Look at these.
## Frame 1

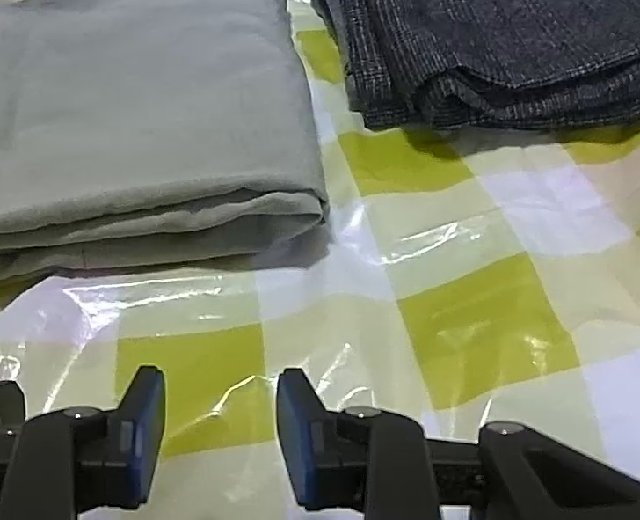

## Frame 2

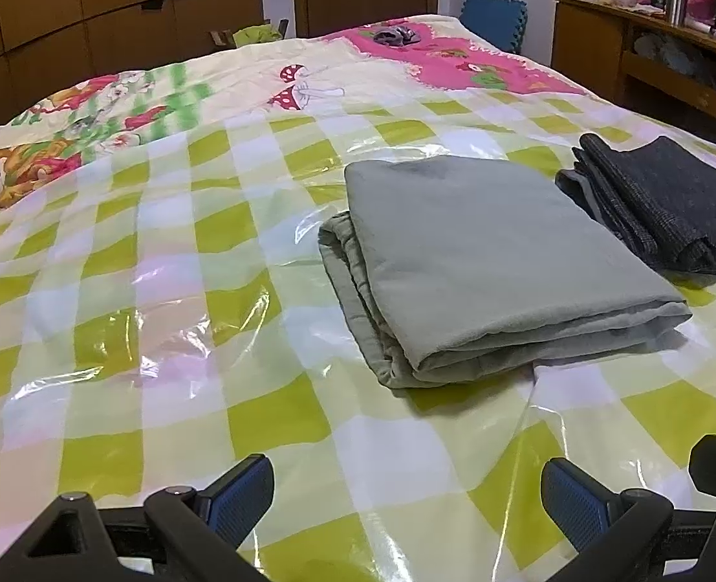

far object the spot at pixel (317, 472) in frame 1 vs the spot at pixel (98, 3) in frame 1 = spot at pixel (98, 3) in frame 1
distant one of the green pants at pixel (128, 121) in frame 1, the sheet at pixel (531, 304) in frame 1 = green pants
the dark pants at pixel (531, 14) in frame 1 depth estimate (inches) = 14
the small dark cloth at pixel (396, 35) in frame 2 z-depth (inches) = 44
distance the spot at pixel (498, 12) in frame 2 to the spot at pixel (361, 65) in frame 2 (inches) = 79
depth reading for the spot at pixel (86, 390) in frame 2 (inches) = 11
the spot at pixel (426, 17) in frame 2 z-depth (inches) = 51
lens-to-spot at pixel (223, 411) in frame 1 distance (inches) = 8
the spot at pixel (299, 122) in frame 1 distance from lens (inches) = 11
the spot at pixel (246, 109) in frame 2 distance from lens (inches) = 27
